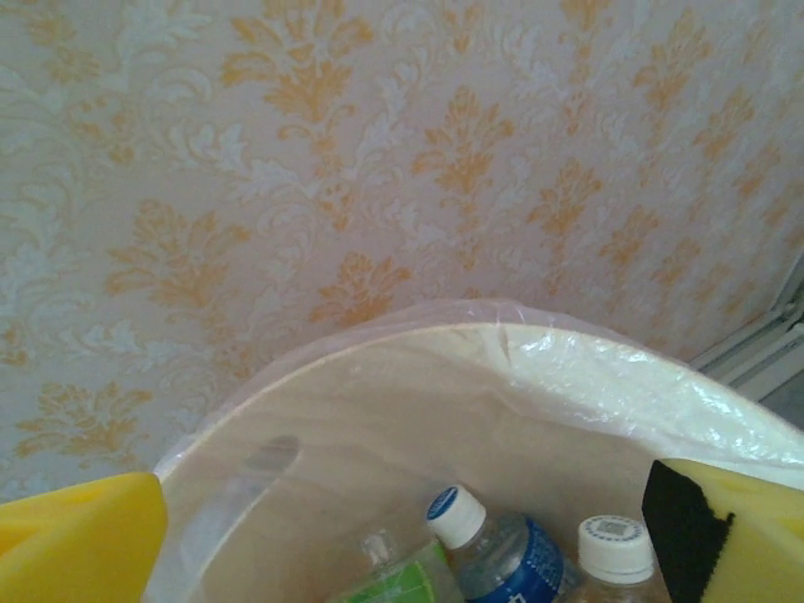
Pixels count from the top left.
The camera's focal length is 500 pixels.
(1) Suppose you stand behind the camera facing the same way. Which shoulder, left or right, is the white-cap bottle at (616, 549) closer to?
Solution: Right
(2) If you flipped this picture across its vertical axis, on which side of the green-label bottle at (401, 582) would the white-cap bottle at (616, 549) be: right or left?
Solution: Left
